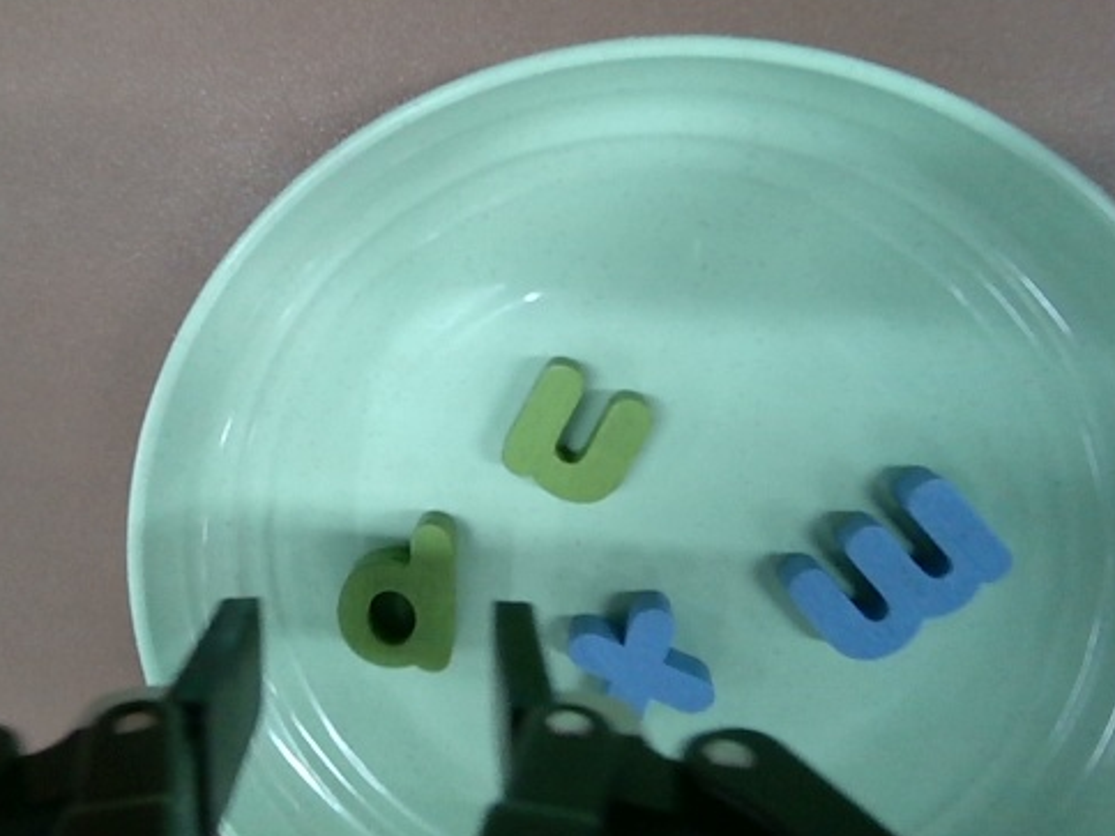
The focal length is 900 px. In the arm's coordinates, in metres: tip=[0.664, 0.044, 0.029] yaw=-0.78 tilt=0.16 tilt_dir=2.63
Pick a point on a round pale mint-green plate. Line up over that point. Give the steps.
Round pale mint-green plate: at (848, 282)
Going straight down, the gripper lands at: (394, 630)
Offset right in the picture: about 0.087 m
Offset up in the picture: about 0.070 m
Picture right, in the arm's axes = (cos(yaw), sin(yaw)) = (cos(-0.78), sin(-0.78)) = (0.711, -0.703)
Picture up, in the arm's axes = (-sin(yaw), cos(yaw)) = (0.703, 0.711)
Move = offset right * picture right + offset up * picture up = 0.087 * (0.711, -0.703) + 0.070 * (0.703, 0.711) = (0.111, -0.011) m
Target = tip + move = (0.664, 0.044) + (0.111, -0.011) = (0.775, 0.033) m
Length of the move = sqrt(0.111^2 + (-0.011)^2) = 0.112 m
Already lined up (within 0.02 m)? 0.112 >= 0.02, so no
